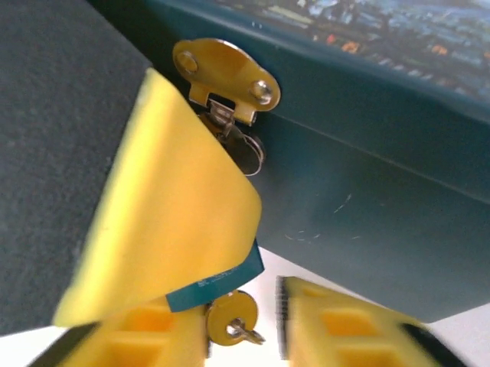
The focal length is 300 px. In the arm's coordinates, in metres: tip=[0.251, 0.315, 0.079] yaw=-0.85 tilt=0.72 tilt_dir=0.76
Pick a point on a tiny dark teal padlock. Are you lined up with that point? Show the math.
Tiny dark teal padlock: at (223, 280)
Spot straight below the gripper: (247, 291)
Offset right in the image ~ -0.005 m
Offset up in the image ~ 0.005 m
Image right, in the arm's axes = (cos(yaw), sin(yaw)) = (cos(-0.85), sin(-0.85)) = (0.660, -0.751)
Image up, in the arm's axes = (-sin(yaw), cos(yaw)) = (0.751, 0.660)
Move = offset right * image right + offset up * image up = -0.005 * (0.660, -0.751) + 0.005 * (0.751, 0.660) = (0.000, 0.007) m
Goal = tip + move = (0.251, 0.315) + (0.000, 0.007) = (0.251, 0.322) m
Distance to move = sqrt(0.000**2 + 0.007**2) = 0.007 m
Lined up (within 0.02 m)? 0.007 < 0.02, so yes
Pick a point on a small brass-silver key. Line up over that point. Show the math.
Small brass-silver key: at (230, 316)
Spot straight below the gripper: (247, 291)
Offset right in the image ~ -0.003 m
Offset up in the image ~ -0.004 m
Image right, in the arm's axes = (cos(yaw), sin(yaw)) = (cos(-0.85), sin(-0.85)) = (0.660, -0.751)
Image up, in the arm's axes = (-sin(yaw), cos(yaw)) = (0.751, 0.660)
Move = offset right * image right + offset up * image up = -0.003 * (0.660, -0.751) + (-0.004) * (0.751, 0.660) = (-0.005, 0.000) m
Goal = tip + move = (0.251, 0.315) + (-0.005, 0.000) = (0.246, 0.315) m
Distance to move = sqrt((-0.005)**2 + 0.000**2) = 0.005 m
Lined up before the move (within 0.02 m)? 0.005 < 0.02, so yes
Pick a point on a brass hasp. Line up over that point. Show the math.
Brass hasp: at (226, 75)
Spot straight below the gripper: (247, 291)
Offset right in the image ~ -0.004 m
Offset up in the image ~ 0.050 m
Image right, in the arm's axes = (cos(yaw), sin(yaw)) = (cos(-0.85), sin(-0.85)) = (0.660, -0.751)
Image up, in the arm's axes = (-sin(yaw), cos(yaw)) = (0.751, 0.660)
Move = offset right * image right + offset up * image up = -0.004 * (0.660, -0.751) + 0.050 * (0.751, 0.660) = (0.035, 0.036) m
Goal = tip + move = (0.251, 0.315) + (0.035, 0.036) = (0.286, 0.351) m
Distance to move = sqrt(0.035**2 + 0.036**2) = 0.050 m
Lined up before the move (within 0.02 m)? 0.050 >= 0.02, so no
